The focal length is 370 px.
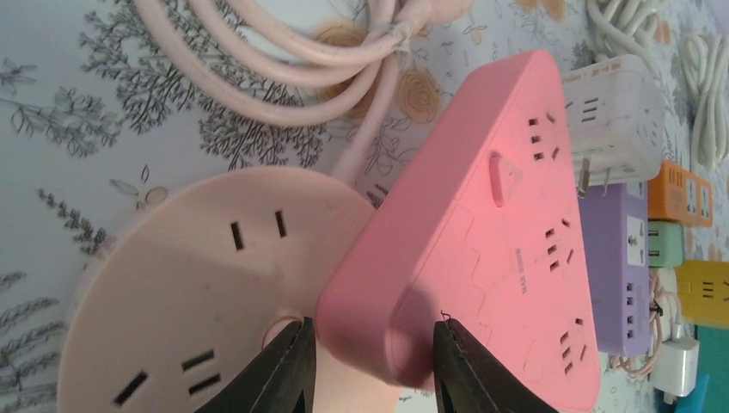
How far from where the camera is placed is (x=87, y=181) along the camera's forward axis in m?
0.103

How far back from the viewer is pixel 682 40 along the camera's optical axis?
0.466 metres

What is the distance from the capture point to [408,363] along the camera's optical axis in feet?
0.294

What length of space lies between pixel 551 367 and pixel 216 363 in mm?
115

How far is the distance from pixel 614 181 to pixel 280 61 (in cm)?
21.9

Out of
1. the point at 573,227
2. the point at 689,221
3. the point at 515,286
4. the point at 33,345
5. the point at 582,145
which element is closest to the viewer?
the point at 33,345

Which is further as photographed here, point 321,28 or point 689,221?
point 689,221

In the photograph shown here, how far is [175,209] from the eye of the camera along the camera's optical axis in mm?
89

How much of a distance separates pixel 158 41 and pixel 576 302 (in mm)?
177

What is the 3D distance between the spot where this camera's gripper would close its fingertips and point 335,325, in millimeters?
10

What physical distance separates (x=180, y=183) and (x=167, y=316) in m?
0.046

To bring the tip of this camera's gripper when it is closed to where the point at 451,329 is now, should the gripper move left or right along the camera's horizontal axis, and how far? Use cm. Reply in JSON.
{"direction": "right", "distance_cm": 1.7}

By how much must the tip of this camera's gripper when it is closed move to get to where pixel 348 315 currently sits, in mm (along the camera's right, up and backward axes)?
(-6, 7, 1)

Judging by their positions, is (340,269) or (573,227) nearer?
(340,269)

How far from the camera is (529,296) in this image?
5.03 inches

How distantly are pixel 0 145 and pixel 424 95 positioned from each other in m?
0.158

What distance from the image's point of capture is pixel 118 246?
0.083 m

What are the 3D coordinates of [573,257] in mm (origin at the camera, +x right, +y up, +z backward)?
(84, -21, -150)

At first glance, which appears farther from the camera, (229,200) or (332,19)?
(332,19)

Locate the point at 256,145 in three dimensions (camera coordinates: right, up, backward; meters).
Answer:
(-0.039, 0.021, -0.133)

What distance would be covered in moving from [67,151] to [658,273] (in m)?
0.421

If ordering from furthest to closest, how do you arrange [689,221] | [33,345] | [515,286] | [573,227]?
[689,221]
[573,227]
[515,286]
[33,345]

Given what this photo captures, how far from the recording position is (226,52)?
12.8 centimetres

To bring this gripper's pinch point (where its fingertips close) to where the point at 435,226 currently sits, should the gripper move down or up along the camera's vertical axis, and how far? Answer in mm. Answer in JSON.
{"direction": "up", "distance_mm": 29}

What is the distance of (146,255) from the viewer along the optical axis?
85mm

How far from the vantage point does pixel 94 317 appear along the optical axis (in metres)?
0.079

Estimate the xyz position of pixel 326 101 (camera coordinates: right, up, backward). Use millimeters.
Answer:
(-16, 42, -151)
